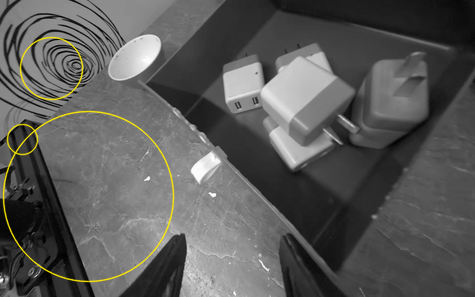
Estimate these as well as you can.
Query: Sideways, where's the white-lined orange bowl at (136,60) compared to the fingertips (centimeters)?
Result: 21 centimeters left
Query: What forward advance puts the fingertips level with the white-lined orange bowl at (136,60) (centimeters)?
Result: 34 centimeters
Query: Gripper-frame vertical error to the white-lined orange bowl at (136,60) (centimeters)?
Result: 9 centimeters up
